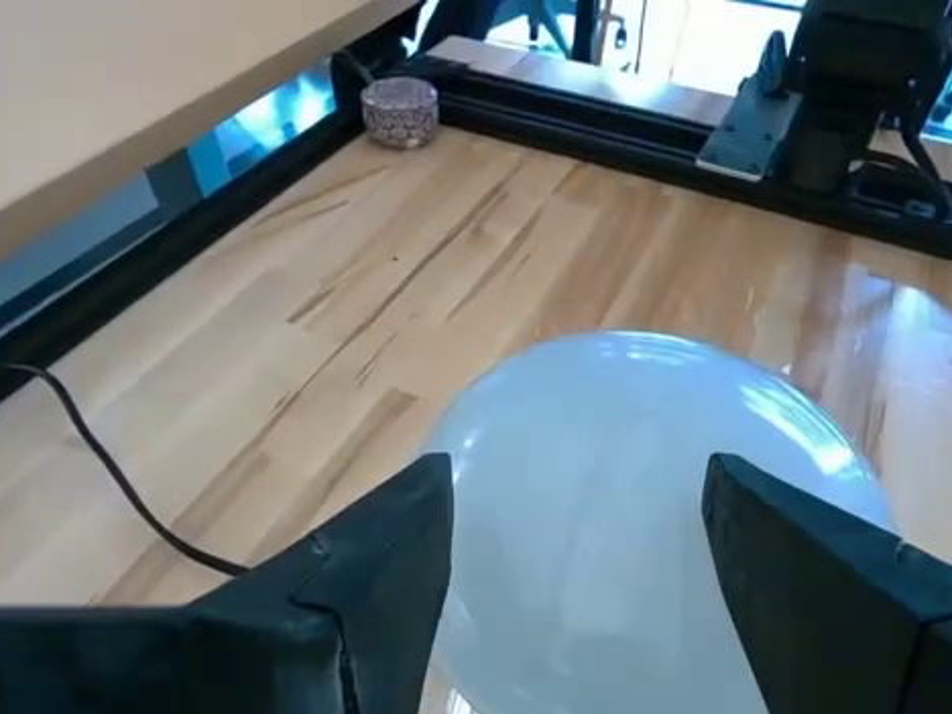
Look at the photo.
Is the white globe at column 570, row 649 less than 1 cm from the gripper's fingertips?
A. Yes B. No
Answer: B
